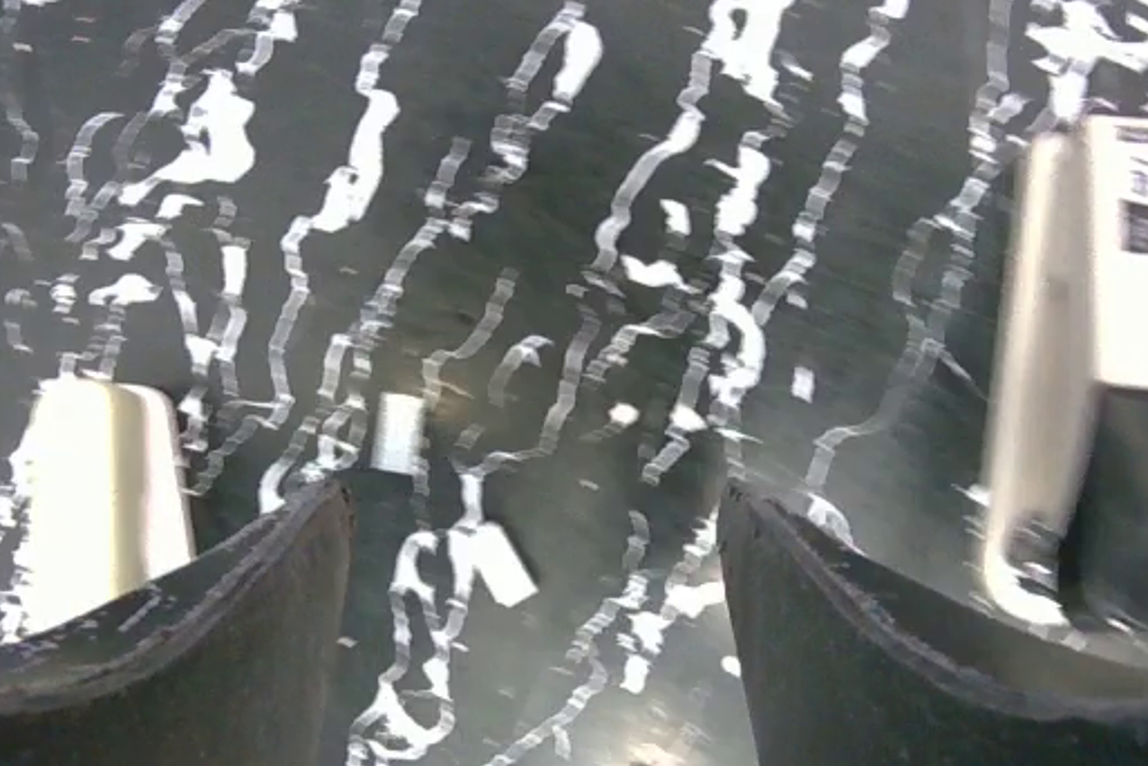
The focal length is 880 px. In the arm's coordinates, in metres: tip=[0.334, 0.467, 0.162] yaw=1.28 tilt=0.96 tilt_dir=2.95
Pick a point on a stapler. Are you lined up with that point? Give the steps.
Stapler: at (1095, 368)
Going straight down, the gripper lands at: (602, 487)
Offset right in the picture ≈ 0.135 m
Offset up in the picture ≈ 0.032 m
Picture right, in the arm's axes = (cos(yaw), sin(yaw)) = (cos(1.28), sin(1.28)) = (0.287, 0.958)
Picture up, in the arm's axes = (-sin(yaw), cos(yaw)) = (-0.958, 0.287)
Move = offset right × picture right + offset up × picture up = 0.135 × (0.287, 0.958) + 0.032 × (-0.958, 0.287) = (0.008, 0.139) m
New position = tip + move = (0.334, 0.467) + (0.008, 0.139) = (0.342, 0.606) m
Distance to move = √(0.008² + 0.139²) = 0.139 m
Lined up (within 0.02 m)? 0.139 ≥ 0.02, so no
